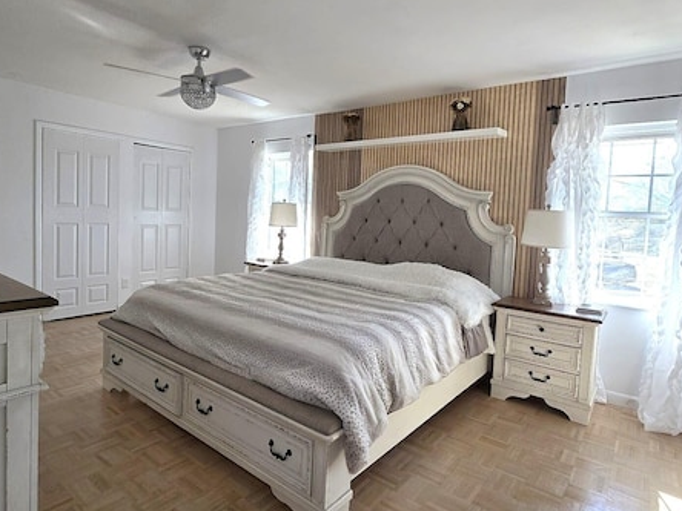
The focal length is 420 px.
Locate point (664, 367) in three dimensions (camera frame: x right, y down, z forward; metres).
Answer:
(2.13, 0.73, 2.76)

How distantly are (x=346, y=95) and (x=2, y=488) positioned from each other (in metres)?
3.65

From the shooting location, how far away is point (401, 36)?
8.53 feet

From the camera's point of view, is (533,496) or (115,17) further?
(115,17)

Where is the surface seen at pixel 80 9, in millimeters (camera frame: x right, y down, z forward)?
(-1531, -1449, 2430)

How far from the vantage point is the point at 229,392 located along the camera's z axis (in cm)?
203

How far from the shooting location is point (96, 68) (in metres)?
3.53

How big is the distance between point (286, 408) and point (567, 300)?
2.39 meters

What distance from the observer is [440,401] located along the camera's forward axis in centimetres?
260

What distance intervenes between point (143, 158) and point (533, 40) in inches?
176

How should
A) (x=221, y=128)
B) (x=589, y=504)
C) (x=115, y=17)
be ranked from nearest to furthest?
(x=589, y=504) → (x=115, y=17) → (x=221, y=128)

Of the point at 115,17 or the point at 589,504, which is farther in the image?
the point at 115,17

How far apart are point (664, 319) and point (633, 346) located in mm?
310

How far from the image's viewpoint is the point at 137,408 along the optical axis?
2762 mm

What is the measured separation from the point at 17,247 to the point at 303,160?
3.03m

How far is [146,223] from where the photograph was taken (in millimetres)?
5310

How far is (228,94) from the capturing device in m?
3.12

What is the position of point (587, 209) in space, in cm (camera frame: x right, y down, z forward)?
(181, -34, 304)

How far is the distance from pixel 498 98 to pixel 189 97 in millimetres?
2457

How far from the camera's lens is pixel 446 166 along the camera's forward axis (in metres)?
3.78

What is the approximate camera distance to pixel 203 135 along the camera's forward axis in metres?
5.76

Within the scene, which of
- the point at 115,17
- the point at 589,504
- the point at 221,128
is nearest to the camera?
the point at 589,504

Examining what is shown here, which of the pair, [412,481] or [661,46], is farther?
[661,46]
